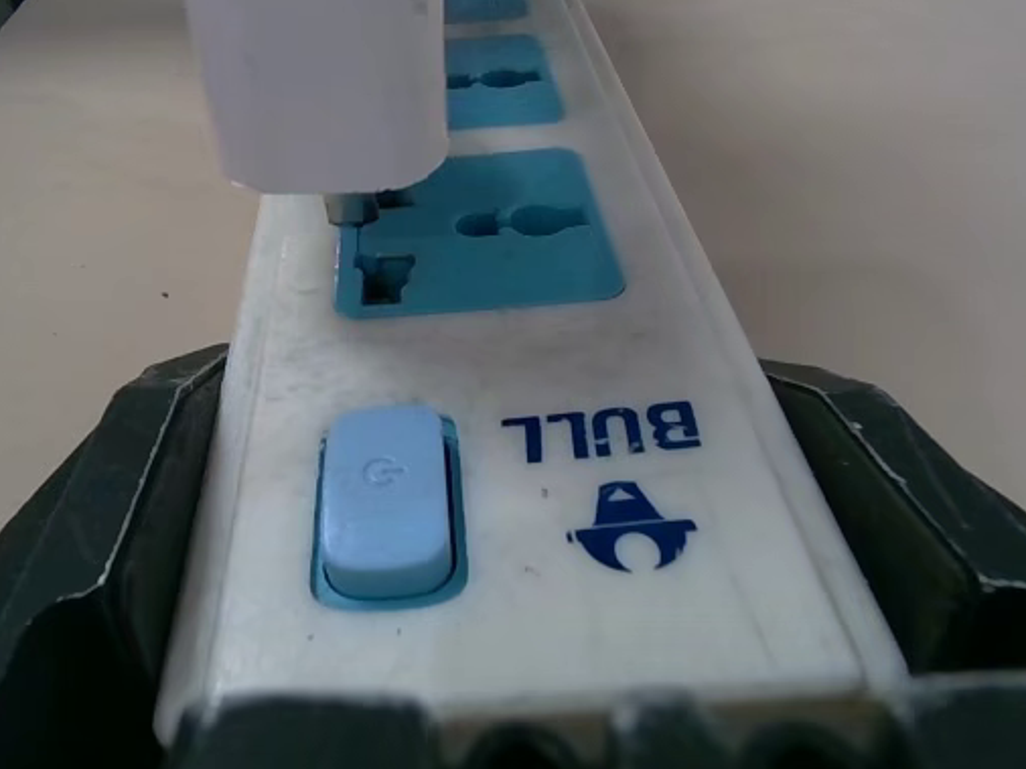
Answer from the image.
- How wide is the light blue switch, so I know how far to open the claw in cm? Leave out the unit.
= 1.1
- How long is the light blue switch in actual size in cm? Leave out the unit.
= 1.7
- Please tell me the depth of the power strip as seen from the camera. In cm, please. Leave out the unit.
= 7.5
